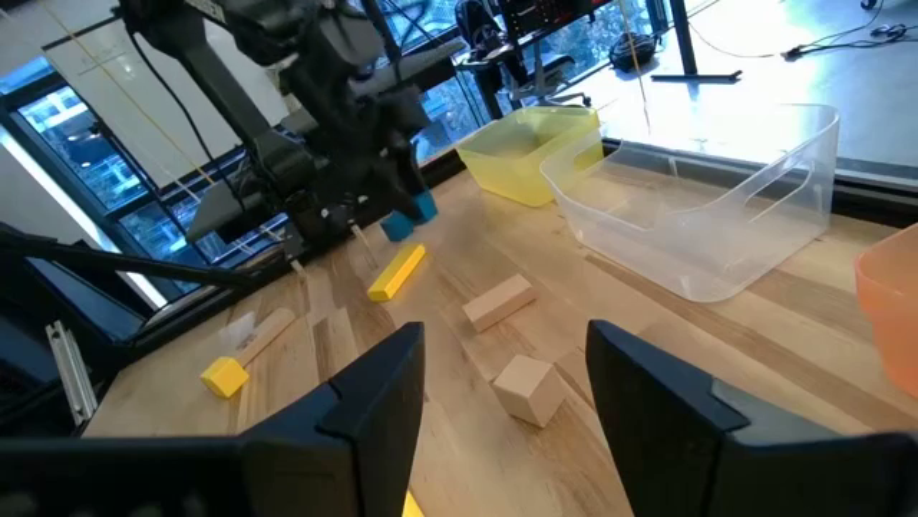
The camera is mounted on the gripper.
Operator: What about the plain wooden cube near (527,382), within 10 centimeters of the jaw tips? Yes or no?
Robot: no
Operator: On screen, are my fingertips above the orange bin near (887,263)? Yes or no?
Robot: no
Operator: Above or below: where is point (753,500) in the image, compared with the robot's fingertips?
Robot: below
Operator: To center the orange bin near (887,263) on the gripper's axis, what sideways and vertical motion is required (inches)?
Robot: 7.2 inches right / 0.8 inches down
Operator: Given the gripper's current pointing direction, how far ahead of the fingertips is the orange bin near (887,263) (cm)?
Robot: 10.3 centimeters
